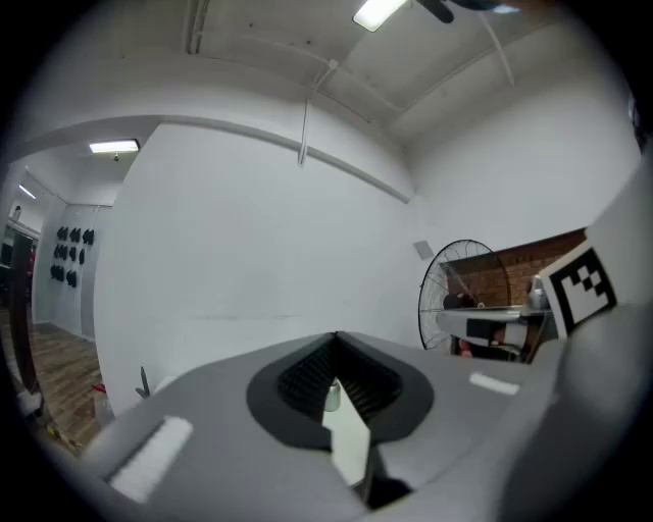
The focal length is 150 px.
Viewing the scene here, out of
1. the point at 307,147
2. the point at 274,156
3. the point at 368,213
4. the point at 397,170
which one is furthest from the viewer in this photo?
the point at 397,170

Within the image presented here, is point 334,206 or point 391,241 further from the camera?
point 391,241

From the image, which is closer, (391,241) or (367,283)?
(367,283)

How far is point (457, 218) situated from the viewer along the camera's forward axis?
1.260m

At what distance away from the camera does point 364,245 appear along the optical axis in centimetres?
108.6

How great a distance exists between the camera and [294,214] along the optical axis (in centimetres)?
85.2

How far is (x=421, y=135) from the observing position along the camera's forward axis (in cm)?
166.5

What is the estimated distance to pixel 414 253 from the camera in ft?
4.735

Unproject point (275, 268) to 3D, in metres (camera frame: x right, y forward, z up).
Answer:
(-0.262, 0.737, -0.046)

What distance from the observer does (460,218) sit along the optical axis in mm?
1232

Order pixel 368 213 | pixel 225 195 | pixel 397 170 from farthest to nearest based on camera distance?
pixel 397 170 → pixel 368 213 → pixel 225 195

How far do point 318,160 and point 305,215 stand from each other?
1.710 ft

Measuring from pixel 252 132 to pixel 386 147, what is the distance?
5.239 ft

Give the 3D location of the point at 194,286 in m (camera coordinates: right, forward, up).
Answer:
(-0.577, 0.533, -0.119)

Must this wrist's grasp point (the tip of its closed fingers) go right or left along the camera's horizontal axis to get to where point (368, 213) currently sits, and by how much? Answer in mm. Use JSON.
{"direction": "right", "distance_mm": 313}

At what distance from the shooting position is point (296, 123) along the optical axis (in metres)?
0.988

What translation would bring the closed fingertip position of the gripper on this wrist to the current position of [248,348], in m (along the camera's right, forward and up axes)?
(-0.369, 0.478, -0.346)

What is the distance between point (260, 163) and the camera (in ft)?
2.650

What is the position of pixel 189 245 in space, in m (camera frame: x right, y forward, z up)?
(-0.626, 0.550, 0.063)

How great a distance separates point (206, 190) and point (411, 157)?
2.411 metres

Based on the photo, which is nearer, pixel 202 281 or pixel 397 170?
pixel 202 281

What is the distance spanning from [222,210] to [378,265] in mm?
1038

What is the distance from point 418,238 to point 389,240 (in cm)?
57.7

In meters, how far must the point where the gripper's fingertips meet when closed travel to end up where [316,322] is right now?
0.732

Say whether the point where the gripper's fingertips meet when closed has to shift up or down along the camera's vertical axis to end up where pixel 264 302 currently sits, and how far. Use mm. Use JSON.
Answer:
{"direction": "down", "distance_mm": 148}

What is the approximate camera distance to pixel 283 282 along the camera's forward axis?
2.424 feet

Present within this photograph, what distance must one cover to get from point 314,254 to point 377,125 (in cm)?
218.4
